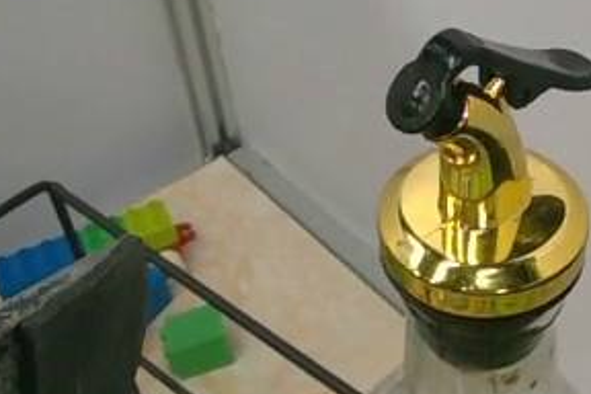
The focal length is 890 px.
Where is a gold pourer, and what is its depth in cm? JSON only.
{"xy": [481, 212], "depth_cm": 13.5}
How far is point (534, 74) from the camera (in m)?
0.128
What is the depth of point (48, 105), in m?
0.711
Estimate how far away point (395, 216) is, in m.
0.142
